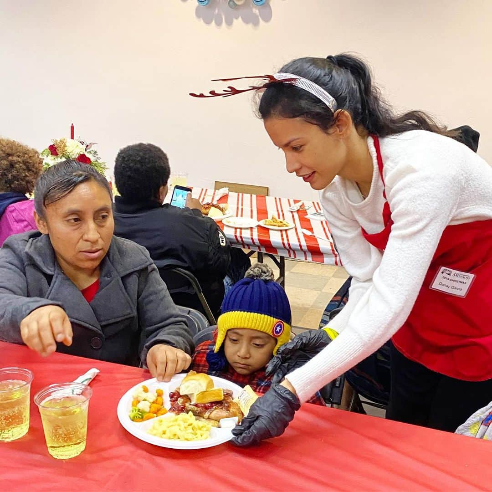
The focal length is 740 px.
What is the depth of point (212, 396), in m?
1.407
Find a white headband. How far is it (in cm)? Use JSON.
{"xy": [309, 88], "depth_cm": 144.3}
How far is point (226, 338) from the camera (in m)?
1.887
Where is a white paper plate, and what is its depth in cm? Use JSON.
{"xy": [147, 424], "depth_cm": 132.7}
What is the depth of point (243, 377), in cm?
184.9
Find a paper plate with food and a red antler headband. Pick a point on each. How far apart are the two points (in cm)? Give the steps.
Paper plate with food: pixel (183, 411), depth ~ 139.8 cm
Red antler headband: pixel (272, 80), depth ~ 145.5 cm
Difference across the image ~ 65.7 cm
Depth difference = 145.5 - 139.8 = 5.7 cm
Distance = sqrt(difference across the image**2 + depth difference**2) = sqrt(65.7**2 + 5.7**2) = 65.9 cm
